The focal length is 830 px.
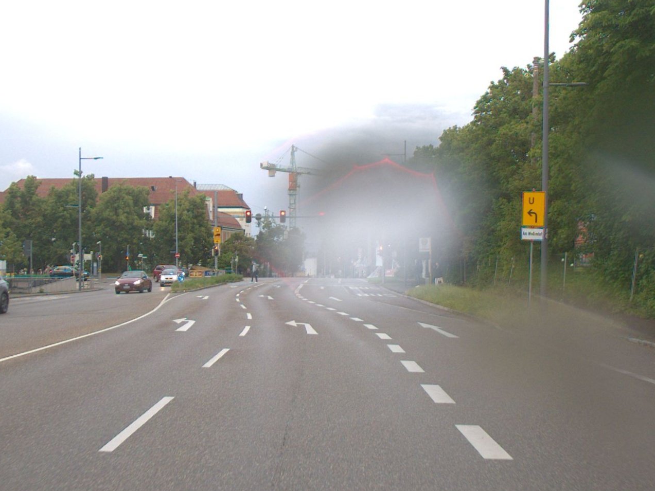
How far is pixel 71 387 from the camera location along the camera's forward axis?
10.5 meters

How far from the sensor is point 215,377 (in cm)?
1171

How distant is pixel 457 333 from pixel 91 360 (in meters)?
10.1

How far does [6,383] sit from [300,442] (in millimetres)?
4997

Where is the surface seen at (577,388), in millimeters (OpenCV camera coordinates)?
(3431, 1881, 11566)

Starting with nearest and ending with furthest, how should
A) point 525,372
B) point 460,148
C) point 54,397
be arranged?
point 54,397, point 525,372, point 460,148

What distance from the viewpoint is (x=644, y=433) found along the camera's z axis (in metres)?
8.46

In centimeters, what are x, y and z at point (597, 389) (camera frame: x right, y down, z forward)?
(367, 188, 1151)

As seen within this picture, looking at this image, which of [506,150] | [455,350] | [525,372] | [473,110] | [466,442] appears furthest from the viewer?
[473,110]

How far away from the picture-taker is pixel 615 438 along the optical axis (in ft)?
26.8

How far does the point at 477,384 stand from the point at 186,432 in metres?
5.13

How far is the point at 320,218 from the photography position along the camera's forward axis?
74.6m

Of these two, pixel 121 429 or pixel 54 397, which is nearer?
pixel 121 429

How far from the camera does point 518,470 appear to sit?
6.68 meters

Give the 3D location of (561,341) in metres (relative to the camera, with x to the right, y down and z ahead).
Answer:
(5.18, 2.05, 18.73)

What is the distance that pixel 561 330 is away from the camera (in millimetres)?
21278

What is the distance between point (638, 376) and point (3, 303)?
81.7 ft

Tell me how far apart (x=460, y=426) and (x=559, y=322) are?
14012 mm

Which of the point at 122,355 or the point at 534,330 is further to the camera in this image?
the point at 534,330

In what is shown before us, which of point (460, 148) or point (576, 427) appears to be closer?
point (576, 427)

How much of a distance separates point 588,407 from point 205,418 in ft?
15.1

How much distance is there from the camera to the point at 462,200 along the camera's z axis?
54.2 metres

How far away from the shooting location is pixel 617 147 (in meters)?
26.7
